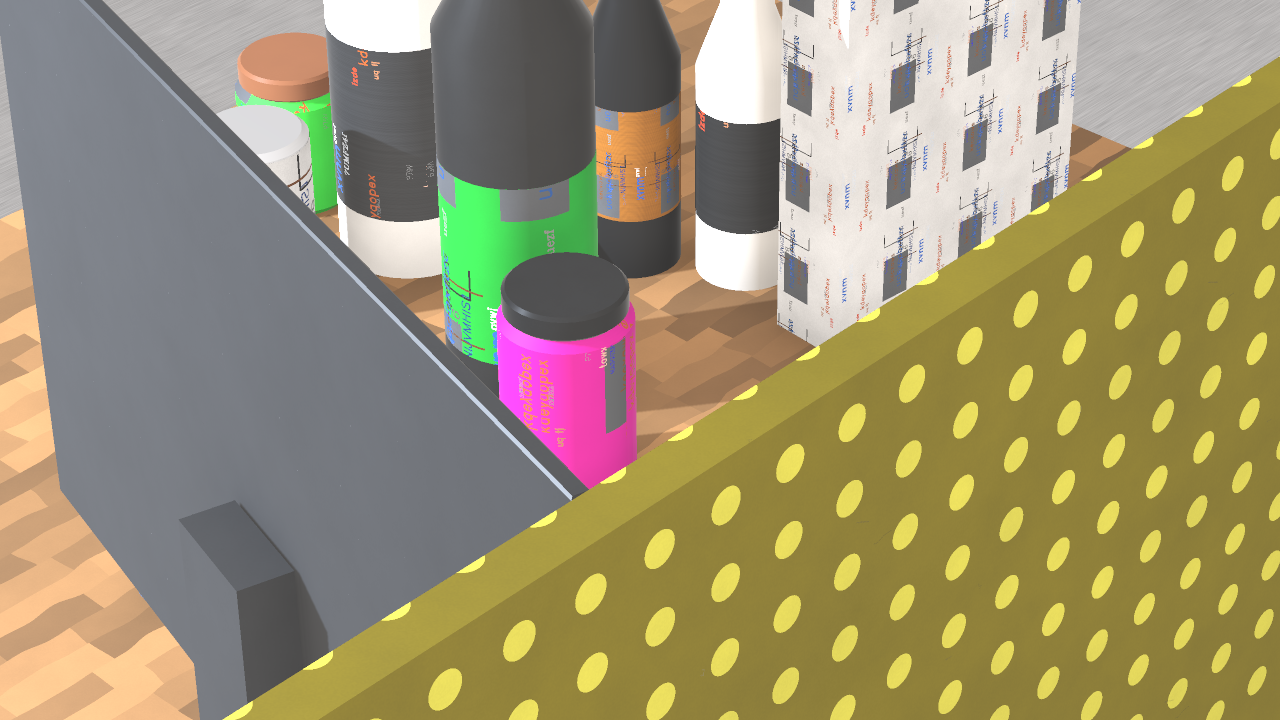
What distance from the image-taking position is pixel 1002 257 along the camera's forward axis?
1135mm

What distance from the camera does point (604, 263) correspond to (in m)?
1.77

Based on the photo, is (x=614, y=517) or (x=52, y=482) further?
(x=52, y=482)

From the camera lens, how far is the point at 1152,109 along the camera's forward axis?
11.489ft

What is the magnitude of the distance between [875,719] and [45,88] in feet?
1.55

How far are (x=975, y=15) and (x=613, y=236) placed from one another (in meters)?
0.26

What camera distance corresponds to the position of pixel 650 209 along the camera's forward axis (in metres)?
1.97

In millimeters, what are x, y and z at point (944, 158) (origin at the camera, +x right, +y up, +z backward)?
(175, 116, -1906)

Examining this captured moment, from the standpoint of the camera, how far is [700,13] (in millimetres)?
2276

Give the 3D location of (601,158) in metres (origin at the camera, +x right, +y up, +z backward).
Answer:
(-0.023, 0.119, -1.955)

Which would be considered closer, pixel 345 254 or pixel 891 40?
pixel 345 254

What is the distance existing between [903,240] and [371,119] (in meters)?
0.32

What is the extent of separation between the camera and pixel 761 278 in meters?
1.98

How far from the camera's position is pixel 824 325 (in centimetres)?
191.7

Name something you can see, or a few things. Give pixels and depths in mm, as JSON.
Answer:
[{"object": "jar", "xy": [571, 360], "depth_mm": 1734}]

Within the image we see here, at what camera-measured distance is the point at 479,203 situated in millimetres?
1793

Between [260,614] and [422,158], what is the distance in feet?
2.25

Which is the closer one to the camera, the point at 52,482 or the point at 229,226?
the point at 229,226
